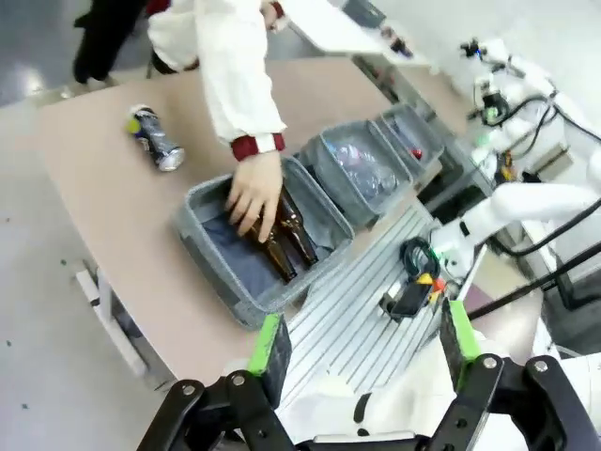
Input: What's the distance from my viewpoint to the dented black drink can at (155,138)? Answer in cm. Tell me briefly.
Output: Maybe 54.1 centimeters.
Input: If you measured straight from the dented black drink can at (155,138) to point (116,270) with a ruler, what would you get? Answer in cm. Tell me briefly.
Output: ~23.6 centimeters
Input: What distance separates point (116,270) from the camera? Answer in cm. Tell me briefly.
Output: Maybe 45.5 centimeters.
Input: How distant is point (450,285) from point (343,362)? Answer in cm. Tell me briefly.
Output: Somewhere around 56.6 centimeters.
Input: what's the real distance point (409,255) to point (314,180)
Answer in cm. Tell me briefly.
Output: Somewhere around 53.7 centimeters.
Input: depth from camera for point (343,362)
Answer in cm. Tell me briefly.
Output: Somewhere near 75.6 centimeters.
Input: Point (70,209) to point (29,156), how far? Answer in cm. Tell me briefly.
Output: roughly 117.3 centimeters
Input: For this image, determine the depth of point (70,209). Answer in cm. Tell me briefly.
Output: 44.9 centimeters.
